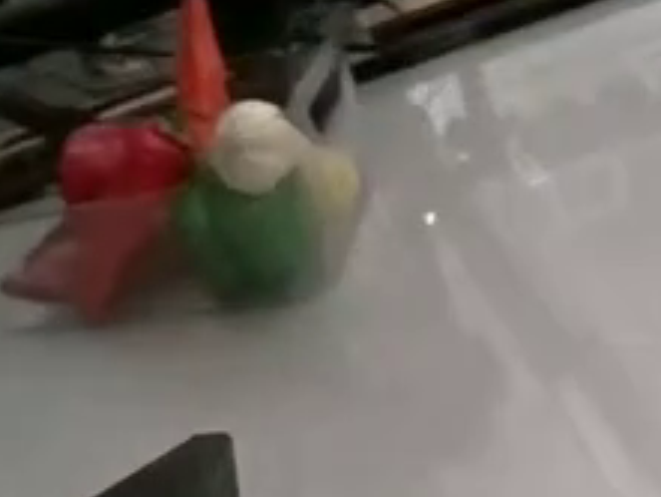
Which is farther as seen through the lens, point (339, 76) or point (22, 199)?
point (22, 199)

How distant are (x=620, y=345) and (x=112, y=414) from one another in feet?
0.852

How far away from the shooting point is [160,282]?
557mm

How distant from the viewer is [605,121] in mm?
606

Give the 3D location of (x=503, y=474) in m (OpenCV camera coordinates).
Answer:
(0.071, 0.092, 0.387)

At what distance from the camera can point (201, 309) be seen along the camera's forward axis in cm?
56.6

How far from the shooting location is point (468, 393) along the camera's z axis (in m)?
0.436

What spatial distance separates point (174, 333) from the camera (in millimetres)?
554

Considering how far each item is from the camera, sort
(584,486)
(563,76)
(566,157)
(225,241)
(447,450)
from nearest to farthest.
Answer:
(584,486) < (447,450) < (225,241) < (566,157) < (563,76)

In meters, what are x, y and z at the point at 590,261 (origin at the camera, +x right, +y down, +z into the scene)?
(0.134, 0.007, 0.492)

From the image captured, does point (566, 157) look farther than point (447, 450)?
Yes

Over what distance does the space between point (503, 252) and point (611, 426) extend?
149mm

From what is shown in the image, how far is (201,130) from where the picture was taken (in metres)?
0.519

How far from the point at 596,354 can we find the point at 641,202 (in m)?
0.126

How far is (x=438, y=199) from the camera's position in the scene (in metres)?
0.591

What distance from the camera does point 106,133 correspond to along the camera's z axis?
0.605 m

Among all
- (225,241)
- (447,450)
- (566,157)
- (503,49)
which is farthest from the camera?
(503,49)

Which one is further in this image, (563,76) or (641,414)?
(563,76)

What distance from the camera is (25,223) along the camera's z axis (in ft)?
2.436

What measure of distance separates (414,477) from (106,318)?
0.257m

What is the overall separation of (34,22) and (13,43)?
0.032 meters

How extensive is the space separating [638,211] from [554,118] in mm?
133

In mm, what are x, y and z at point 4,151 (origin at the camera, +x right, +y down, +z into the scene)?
(-240, -71, 741)
